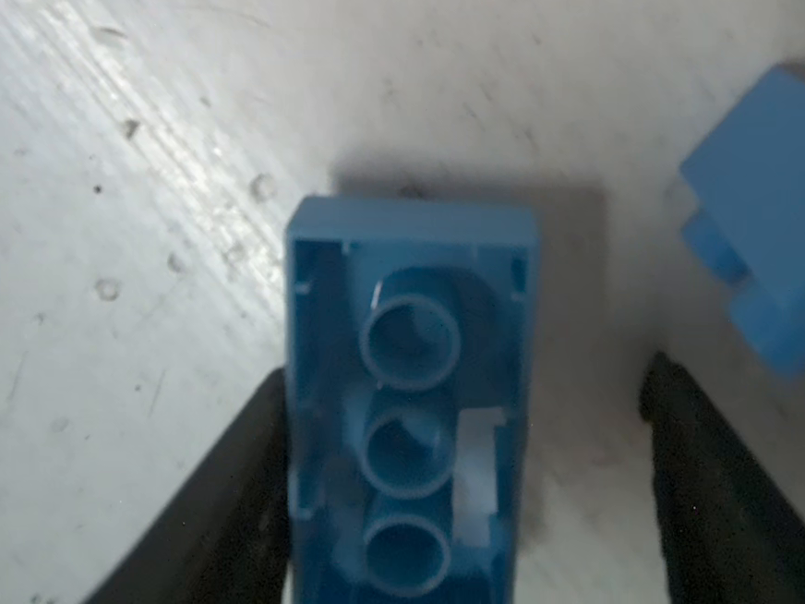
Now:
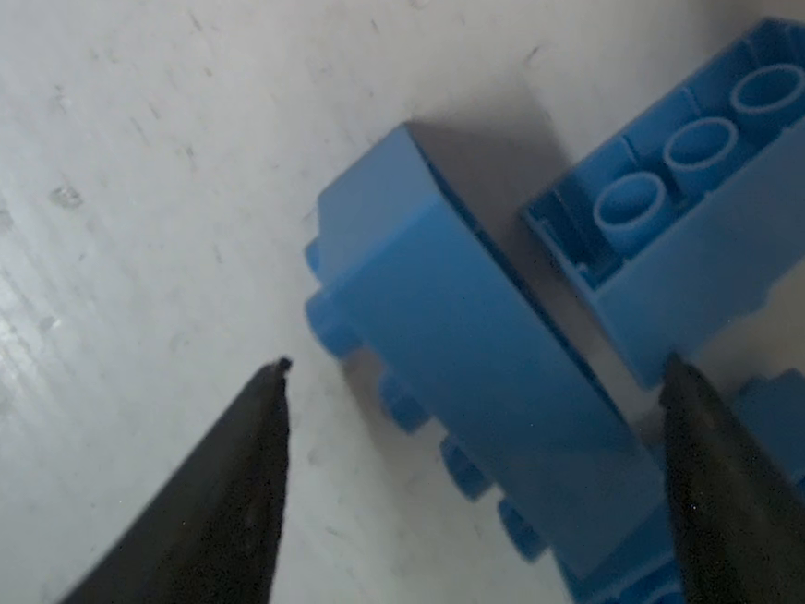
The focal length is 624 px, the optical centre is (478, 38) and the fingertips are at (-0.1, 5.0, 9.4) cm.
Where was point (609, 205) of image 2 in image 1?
out of view
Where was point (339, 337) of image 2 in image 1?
[790, 350]
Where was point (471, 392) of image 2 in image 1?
out of view
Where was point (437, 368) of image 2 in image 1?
out of view
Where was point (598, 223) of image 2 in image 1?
out of view
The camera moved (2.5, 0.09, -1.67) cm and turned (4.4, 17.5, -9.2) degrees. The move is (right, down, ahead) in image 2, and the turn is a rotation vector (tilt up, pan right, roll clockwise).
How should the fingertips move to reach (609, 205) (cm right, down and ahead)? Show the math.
Same point in image 1: out of view, so can't triangulate
Estimated depth ~ 11.1 cm
Right of the camera ~ 2.3 cm
Down from the camera ~ 2.8 cm
Offset = (right, down, depth) - fingertips = (2.3, 2.8, 11.1) - (-0.1, 5.0, 9.4) = (2.4, -2.2, 1.7) cm
Between the fingers? no
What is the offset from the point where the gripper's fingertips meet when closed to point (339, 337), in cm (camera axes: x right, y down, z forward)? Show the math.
Same point in image 1: (790, 350)
Lens distortion: small
With the camera's turn undone = (790, 350) rotated by (-4.4, -17.5, 9.2) degrees = (533, 412)
Disparity in x = 533 - 339 = 194 px
Pixels from centre = 533 - 478 = 55 px
Depth = (focal length * move right - pixels from centre * move ahead) / disparity = (624 * 2.5 - 55 * (-1.67)) / 194 = (1560 - (-91.85)) / 194 = 1651.85 / 194 = 8.5 cm
Right of the camera ~ -1.9 cm
Down from the camera ~ 3.8 cm
Offset = (right, down, depth) - fingertips = (-1.9, 3.8, 8.5) - (-0.1, 5.0, 9.4) = (-1.8, -1.2, -0.9) cm
Between the fingers? maybe
